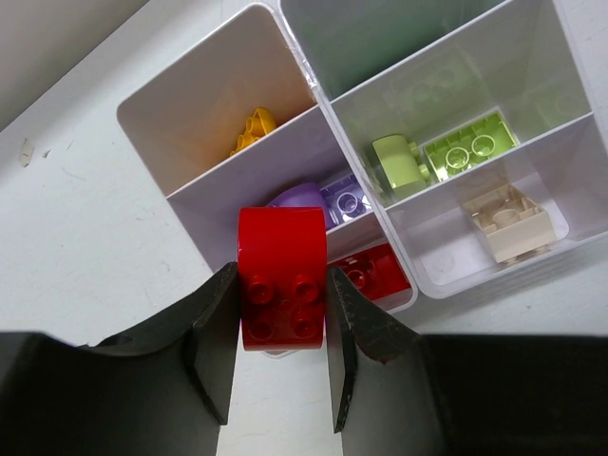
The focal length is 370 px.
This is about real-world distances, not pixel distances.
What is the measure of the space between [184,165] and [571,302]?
245 millimetres

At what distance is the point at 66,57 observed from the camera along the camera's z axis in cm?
41.2

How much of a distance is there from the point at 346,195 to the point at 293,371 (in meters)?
0.139

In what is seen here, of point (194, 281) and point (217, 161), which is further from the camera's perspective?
point (194, 281)

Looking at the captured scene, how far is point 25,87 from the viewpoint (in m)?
0.424

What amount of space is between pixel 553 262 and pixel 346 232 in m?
0.137

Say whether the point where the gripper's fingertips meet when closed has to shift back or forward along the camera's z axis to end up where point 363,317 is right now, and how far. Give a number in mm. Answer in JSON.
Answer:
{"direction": "back", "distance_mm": 59}

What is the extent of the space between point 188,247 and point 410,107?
0.217 meters

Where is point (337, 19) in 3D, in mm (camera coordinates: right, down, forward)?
(20, -102, 178)

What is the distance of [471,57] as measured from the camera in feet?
0.536

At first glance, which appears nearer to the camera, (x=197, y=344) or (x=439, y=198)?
(x=197, y=344)

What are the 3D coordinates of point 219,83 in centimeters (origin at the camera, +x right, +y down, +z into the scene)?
(-4.1, -7.9, 19.7)

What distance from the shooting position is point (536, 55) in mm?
166

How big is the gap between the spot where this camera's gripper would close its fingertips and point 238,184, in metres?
0.077

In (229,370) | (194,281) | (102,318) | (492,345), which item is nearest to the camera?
(492,345)

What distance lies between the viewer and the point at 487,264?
0.769ft

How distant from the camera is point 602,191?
0.164 meters

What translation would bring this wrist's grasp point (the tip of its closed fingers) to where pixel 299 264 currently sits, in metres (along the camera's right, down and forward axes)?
(0.006, -0.005, -0.015)

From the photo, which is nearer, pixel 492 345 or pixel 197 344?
pixel 492 345

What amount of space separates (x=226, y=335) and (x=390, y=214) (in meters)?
0.102

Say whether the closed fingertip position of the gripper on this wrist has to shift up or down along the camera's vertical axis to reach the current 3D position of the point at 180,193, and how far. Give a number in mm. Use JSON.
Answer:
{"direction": "up", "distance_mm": 37}

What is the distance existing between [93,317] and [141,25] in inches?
11.63

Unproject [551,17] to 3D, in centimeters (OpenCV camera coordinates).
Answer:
(9.9, -8.3, 14.4)

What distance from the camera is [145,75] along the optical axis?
0.365 metres

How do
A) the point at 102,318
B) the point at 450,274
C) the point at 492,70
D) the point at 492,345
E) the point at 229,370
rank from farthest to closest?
the point at 102,318
the point at 450,274
the point at 492,70
the point at 229,370
the point at 492,345

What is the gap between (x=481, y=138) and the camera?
0.225 meters

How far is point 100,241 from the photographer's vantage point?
0.364 m
